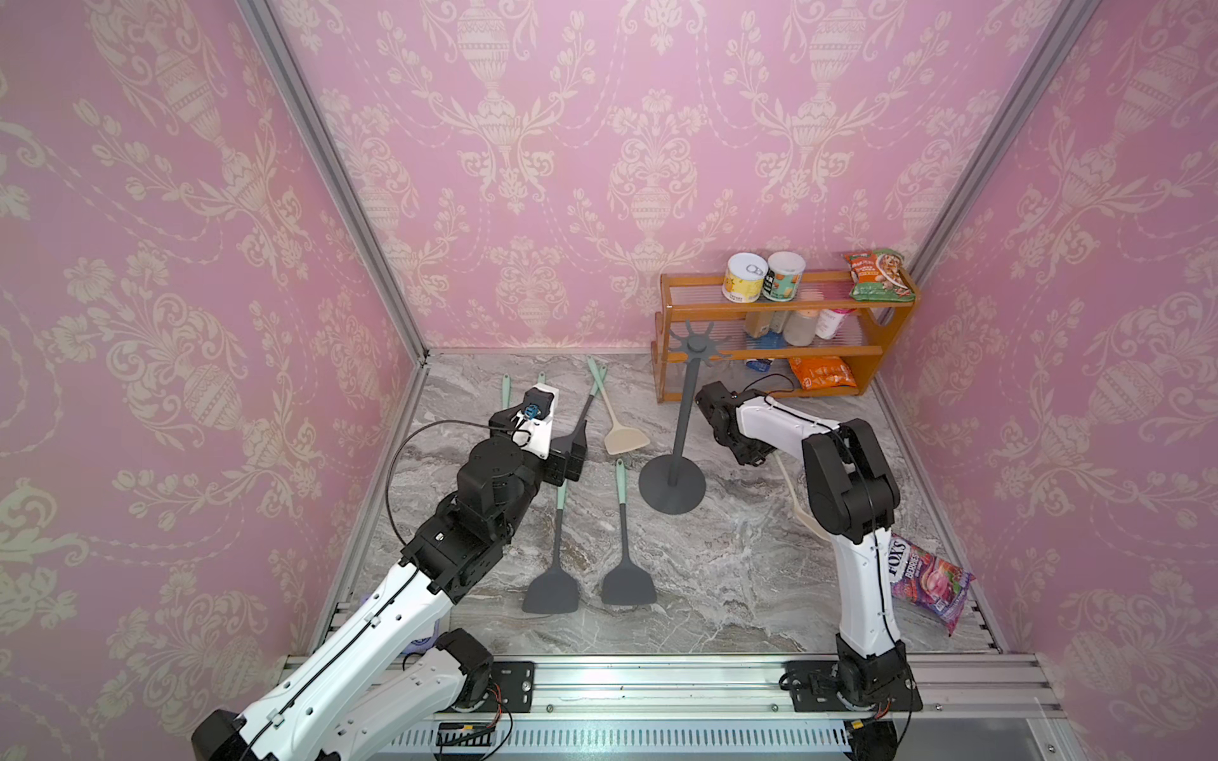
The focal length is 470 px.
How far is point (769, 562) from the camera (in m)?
0.886
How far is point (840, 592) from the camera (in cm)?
66.5
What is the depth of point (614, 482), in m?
0.984
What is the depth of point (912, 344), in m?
1.109
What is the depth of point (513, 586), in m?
0.858
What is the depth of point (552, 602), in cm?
80.8
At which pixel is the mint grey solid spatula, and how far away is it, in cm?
(630, 583), 83.5 cm
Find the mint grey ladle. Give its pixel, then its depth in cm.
(554, 590), 85.5 cm
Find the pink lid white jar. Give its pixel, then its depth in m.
(800, 326), 1.007 m
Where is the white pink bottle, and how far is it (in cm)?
(830, 319), 98.5 cm
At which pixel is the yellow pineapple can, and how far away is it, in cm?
(743, 283), 87.4 cm
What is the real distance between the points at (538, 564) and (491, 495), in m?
0.434
